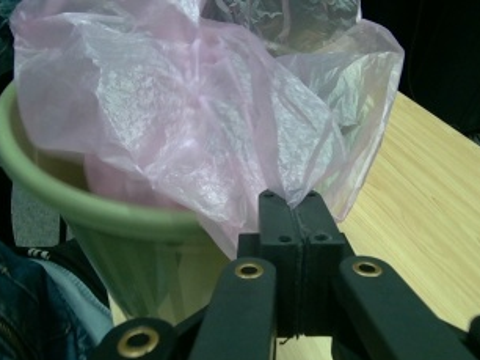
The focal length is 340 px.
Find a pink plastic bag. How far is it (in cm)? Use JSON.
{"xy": [196, 123], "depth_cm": 14.2}
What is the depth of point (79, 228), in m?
0.148
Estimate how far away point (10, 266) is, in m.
0.284
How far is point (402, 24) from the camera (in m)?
1.524
